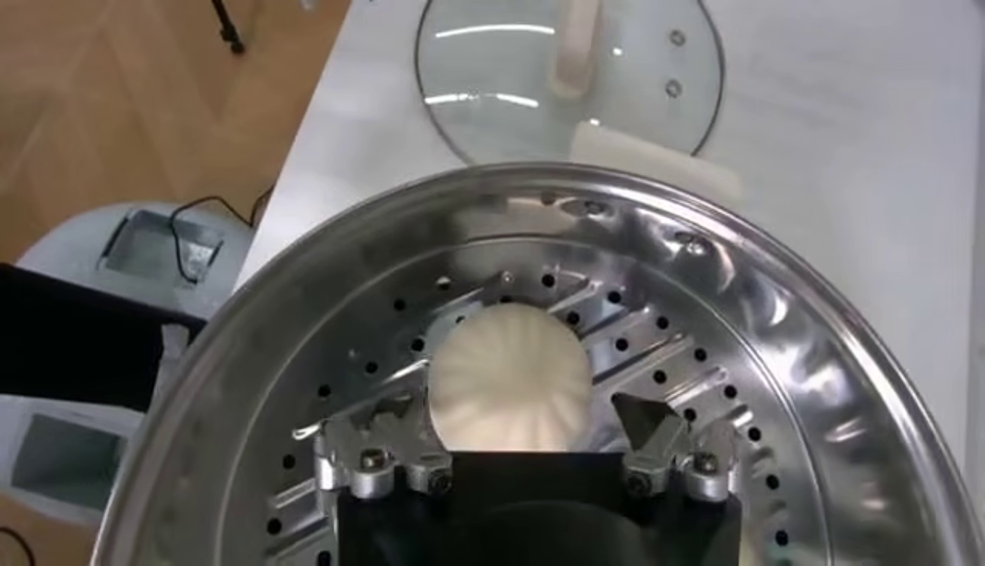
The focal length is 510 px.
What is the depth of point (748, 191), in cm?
44.3
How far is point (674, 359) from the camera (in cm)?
25.4
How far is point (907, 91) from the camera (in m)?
0.476
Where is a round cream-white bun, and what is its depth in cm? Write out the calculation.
Pixel: (511, 366)
Opposite edges: (428, 376), (590, 376)
Span in the image = 590 - 428 = 162 px
Physical span ≈ 7.0 cm
Distance from the camera = focal length · physical span / span in the image = 510 · 7.0 / 162 = 22.0 cm
